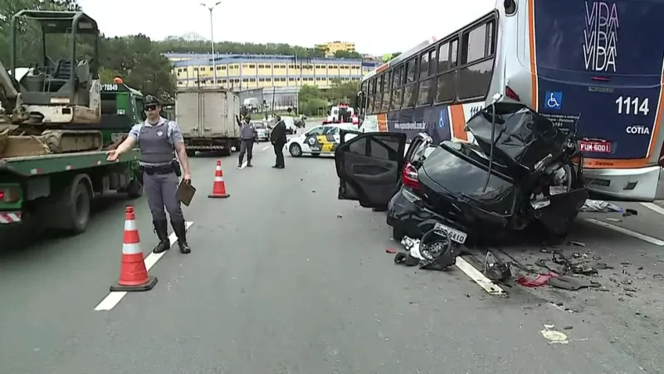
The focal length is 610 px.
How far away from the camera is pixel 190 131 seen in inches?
1040

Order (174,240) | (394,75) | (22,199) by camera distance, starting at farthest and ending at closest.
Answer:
(394,75), (174,240), (22,199)

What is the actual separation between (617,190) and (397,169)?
307 cm

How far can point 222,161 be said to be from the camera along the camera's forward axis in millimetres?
23875

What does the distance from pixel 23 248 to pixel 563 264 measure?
660 centimetres

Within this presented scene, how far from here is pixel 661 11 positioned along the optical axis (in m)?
7.91

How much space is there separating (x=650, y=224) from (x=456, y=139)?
3.31 metres

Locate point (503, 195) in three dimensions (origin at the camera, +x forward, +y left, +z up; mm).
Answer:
(7250, -2037, -104)

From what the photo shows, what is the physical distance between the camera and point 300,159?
84.8ft

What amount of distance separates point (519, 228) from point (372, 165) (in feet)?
8.80

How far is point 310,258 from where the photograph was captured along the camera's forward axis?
7.45m

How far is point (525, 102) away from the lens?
7703mm

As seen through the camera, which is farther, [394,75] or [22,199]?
[394,75]

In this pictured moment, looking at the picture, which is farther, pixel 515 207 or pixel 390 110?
pixel 390 110

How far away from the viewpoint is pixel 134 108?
12.5 m

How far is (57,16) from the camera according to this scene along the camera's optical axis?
1023 cm

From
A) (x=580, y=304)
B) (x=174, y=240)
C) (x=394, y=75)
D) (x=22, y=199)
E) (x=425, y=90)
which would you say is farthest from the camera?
(x=394, y=75)

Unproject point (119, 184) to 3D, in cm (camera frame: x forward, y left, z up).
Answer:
(1096, 383, 4)

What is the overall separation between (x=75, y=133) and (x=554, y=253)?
714 centimetres

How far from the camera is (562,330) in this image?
4.84m

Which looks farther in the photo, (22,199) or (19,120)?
(19,120)

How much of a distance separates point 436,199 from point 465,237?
569 mm

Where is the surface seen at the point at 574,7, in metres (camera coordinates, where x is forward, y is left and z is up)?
(7.78, -3.10, 2.29)
